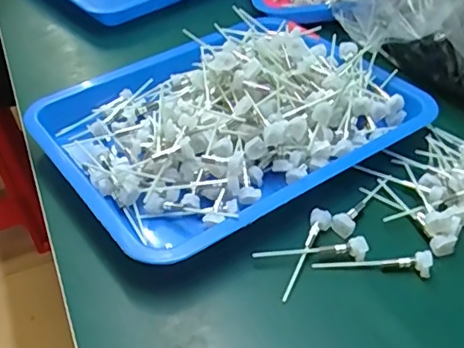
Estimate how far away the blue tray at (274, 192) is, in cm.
53.0
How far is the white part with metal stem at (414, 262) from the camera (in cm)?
41.8
